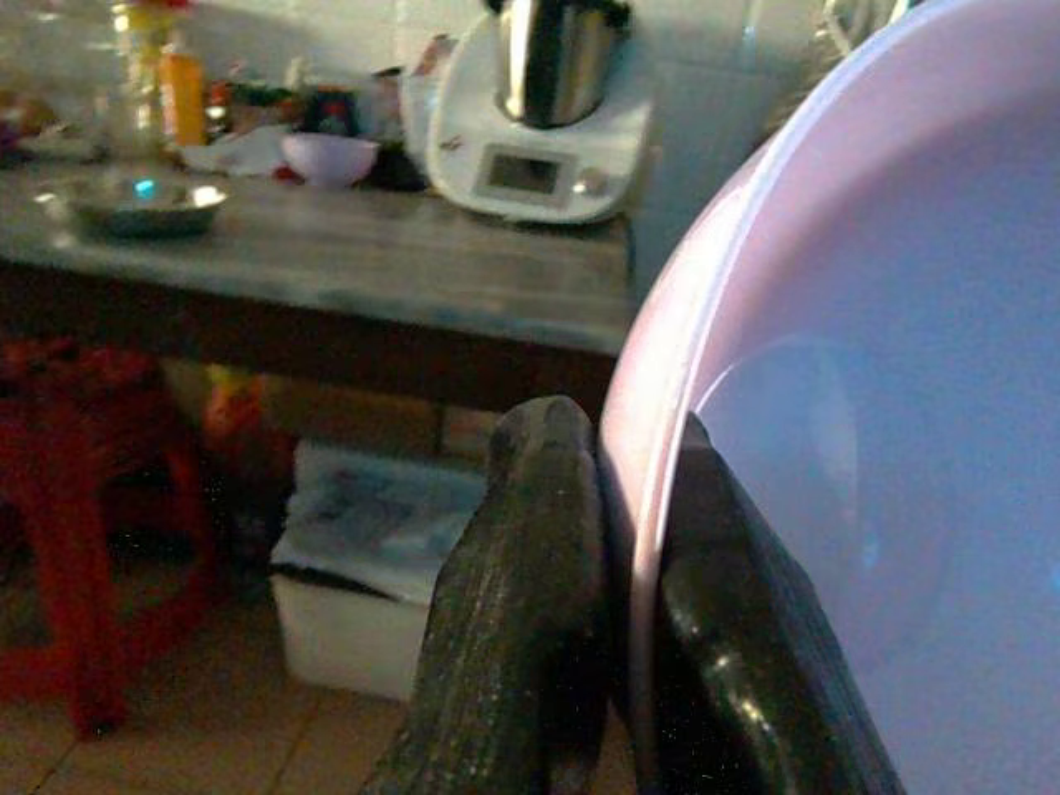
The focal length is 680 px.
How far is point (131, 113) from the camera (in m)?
1.040
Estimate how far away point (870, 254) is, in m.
0.118
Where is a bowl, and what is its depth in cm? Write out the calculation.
Position in the image: (328, 161)
Opposite edges: (285, 155), (370, 167)
Size in pixels = √((370 − 285)² + (167 − 155)²) = 86 px
Physical size ≈ 12.0 cm
Depth = focal length × physical size ÷ size in pixels = 680 × 12.0 ÷ 86 = 94.9 cm
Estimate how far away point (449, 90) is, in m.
0.916
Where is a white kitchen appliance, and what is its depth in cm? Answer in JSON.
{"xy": [494, 164], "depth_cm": 87.7}
